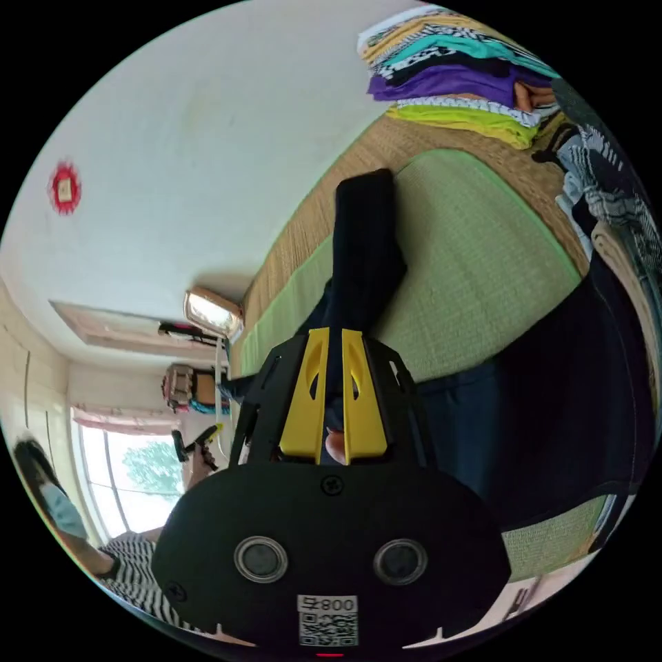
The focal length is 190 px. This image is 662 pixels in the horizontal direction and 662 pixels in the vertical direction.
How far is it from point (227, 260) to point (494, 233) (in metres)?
0.82

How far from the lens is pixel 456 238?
18.7 centimetres

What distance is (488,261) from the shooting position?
15.9cm

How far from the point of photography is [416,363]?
0.733 ft

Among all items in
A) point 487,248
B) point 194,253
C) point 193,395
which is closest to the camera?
point 487,248

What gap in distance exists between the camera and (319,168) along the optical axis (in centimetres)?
42.1

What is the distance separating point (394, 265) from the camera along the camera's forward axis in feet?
0.80

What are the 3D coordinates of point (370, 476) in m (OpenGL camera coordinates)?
(0.011, -0.039, -0.046)

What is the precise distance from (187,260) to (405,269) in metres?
0.81

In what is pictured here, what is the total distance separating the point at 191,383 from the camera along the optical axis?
5.677 feet

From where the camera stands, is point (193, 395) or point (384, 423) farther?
point (193, 395)

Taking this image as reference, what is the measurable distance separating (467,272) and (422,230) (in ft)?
0.29

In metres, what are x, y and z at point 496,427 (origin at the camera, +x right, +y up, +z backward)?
(0.164, -0.089, -0.140)

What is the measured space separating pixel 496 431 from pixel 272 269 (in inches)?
27.70

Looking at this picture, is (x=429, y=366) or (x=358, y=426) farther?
(x=429, y=366)

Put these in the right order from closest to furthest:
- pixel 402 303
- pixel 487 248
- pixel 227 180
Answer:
1. pixel 487 248
2. pixel 402 303
3. pixel 227 180

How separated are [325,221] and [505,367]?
1.449ft

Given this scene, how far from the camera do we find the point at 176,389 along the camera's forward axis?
63.06 inches

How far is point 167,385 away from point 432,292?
2388mm

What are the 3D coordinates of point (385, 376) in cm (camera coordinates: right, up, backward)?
(2.4, -1.7, -8.5)

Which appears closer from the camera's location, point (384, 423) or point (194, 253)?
point (384, 423)

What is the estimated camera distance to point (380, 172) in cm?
27.3

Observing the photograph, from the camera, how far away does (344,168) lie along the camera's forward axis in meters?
0.37
